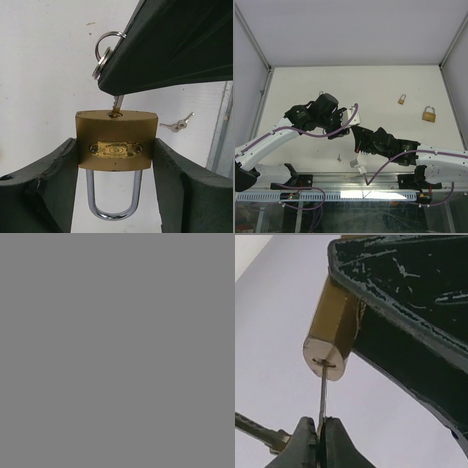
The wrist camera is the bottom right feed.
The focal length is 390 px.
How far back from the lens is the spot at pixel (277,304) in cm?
75.9
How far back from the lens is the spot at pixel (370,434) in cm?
75.0
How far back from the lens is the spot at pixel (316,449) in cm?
10.4
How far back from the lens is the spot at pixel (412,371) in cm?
17.8
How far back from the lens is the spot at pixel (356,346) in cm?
17.7
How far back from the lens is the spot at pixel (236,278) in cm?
73.0
